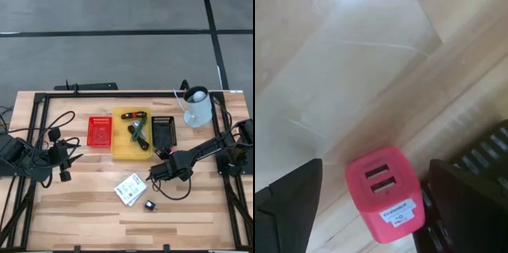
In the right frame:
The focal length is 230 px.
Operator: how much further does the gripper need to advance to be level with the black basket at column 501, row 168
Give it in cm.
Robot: 1.1cm
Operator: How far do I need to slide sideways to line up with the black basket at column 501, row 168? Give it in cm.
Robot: 6.9cm to the right
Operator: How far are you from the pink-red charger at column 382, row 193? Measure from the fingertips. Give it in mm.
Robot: 14mm
